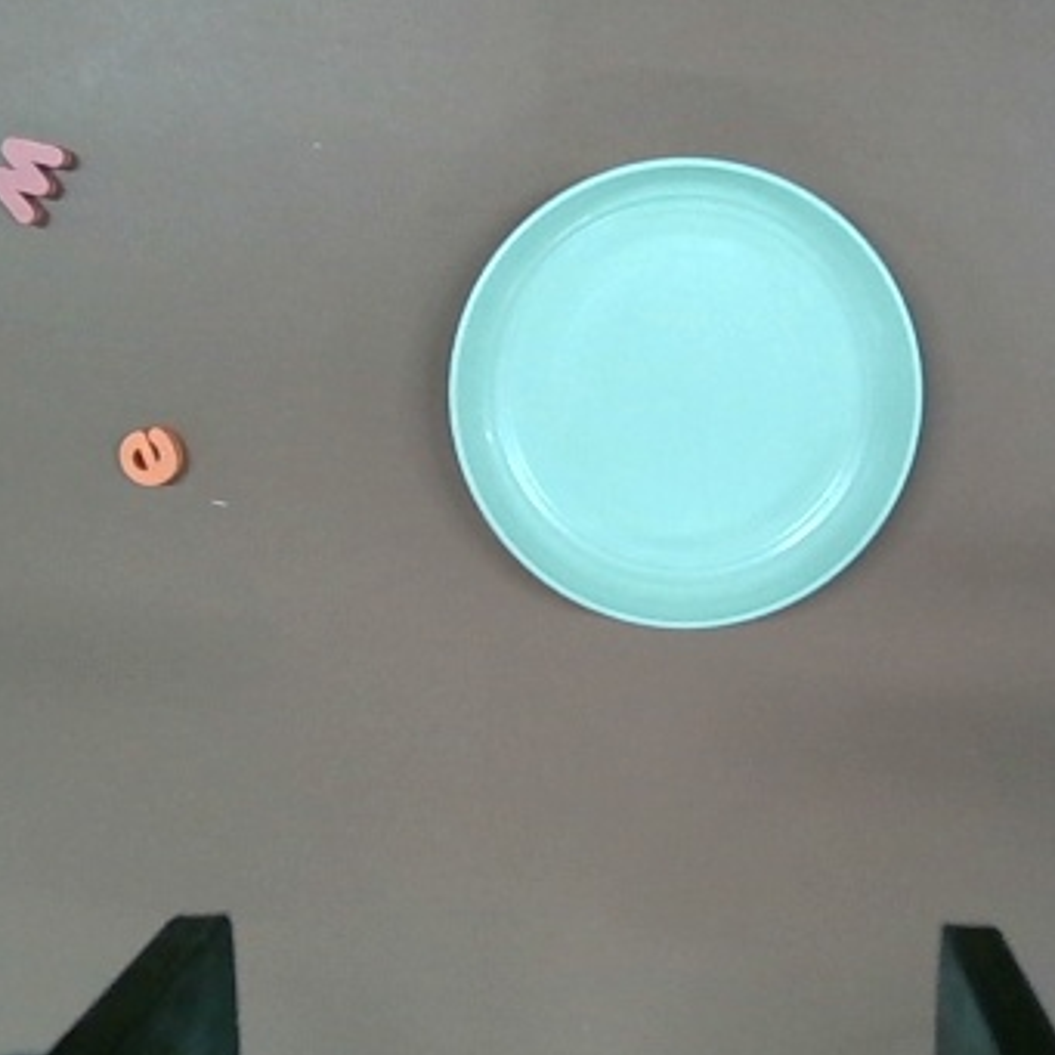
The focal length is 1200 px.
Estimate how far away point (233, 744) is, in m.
0.56
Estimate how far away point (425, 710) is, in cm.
56.0
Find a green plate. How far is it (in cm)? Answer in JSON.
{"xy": [688, 394], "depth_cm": 52.3}
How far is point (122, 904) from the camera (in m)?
0.58
